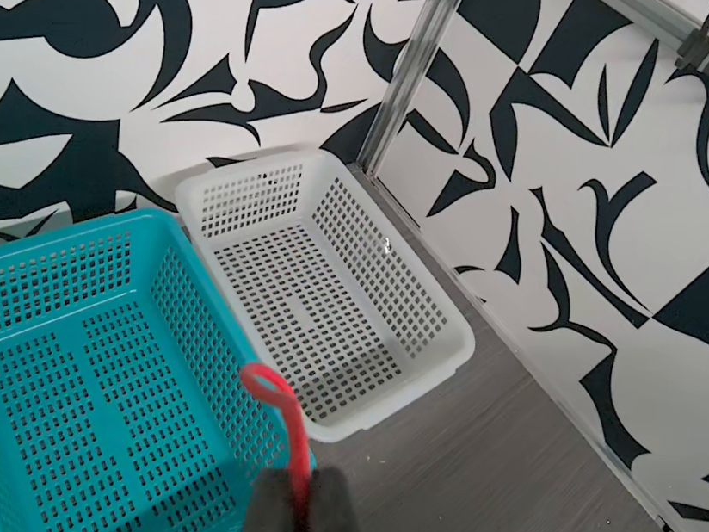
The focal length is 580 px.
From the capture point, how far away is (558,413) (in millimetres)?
867

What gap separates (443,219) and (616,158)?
307 mm

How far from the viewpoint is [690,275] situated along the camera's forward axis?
0.756 m

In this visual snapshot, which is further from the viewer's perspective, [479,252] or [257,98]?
[479,252]

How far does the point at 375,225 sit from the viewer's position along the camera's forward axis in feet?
2.637

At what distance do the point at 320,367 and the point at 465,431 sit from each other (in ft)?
0.656

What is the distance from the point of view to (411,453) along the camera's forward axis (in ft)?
2.437

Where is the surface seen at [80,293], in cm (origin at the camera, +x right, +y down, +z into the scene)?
(-32.1, 2.8, 65.0)

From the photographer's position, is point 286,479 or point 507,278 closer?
point 286,479

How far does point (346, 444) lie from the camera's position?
715 mm

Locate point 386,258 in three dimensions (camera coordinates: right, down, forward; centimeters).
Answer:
(4.0, -1.5, 80.1)

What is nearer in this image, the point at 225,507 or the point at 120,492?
the point at 120,492

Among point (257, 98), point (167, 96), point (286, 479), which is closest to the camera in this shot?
point (286, 479)

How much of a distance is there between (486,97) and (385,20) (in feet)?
0.615

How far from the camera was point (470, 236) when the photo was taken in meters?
0.981

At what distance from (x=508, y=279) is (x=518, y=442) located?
243 millimetres

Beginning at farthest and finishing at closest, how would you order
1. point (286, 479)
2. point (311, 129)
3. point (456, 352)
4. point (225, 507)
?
1. point (311, 129)
2. point (456, 352)
3. point (225, 507)
4. point (286, 479)

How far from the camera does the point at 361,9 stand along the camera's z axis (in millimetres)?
773

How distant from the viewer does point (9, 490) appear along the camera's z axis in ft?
1.718

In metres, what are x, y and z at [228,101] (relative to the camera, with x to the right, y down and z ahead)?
(-0.169, -0.207, 0.733)

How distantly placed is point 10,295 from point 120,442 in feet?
0.613

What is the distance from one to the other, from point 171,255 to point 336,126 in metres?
0.403

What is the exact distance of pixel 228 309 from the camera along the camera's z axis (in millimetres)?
622
